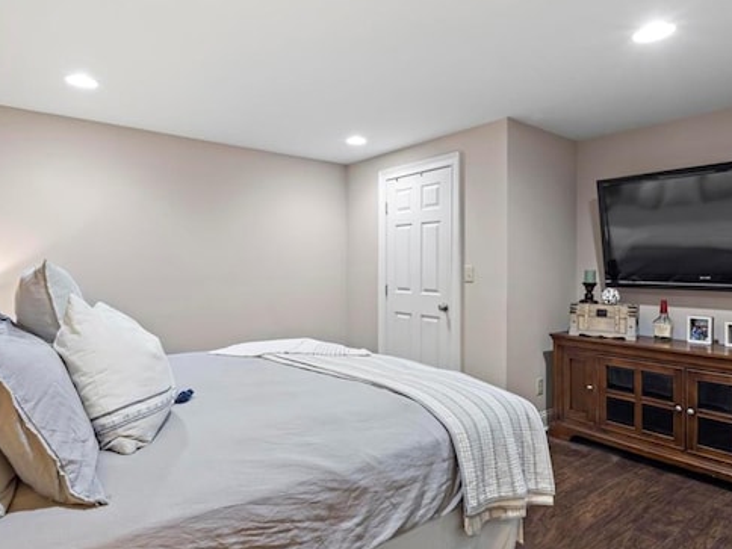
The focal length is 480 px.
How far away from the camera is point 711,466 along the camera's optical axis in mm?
2850

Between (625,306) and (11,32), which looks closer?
(11,32)

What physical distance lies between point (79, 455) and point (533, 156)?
135 inches

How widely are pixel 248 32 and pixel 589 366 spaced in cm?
304

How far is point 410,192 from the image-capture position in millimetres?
4161

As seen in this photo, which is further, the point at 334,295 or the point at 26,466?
the point at 334,295

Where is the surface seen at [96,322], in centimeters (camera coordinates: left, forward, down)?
(87, 150, 15)

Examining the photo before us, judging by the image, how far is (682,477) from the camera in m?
2.98

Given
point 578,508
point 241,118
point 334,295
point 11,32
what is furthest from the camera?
point 334,295

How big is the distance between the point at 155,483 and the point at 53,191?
112 inches

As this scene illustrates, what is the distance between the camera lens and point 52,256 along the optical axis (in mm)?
3239

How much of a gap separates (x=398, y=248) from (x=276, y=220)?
1164 millimetres

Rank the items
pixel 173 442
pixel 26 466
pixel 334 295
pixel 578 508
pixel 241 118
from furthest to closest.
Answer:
pixel 334 295 > pixel 241 118 > pixel 578 508 > pixel 173 442 > pixel 26 466

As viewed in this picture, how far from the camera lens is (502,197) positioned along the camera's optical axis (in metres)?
3.48

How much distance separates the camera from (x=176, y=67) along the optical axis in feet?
8.18

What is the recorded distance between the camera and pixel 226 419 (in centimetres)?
164

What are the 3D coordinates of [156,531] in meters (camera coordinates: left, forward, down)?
(0.48, 1.07, 0.58)

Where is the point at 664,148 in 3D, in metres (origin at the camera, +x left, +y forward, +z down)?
(-2.19, 3.57, -0.92)

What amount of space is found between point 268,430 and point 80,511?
576 mm

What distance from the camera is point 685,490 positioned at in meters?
2.79

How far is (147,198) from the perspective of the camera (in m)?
3.65

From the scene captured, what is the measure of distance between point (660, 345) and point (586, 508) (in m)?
1.23

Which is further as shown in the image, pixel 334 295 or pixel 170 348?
pixel 334 295
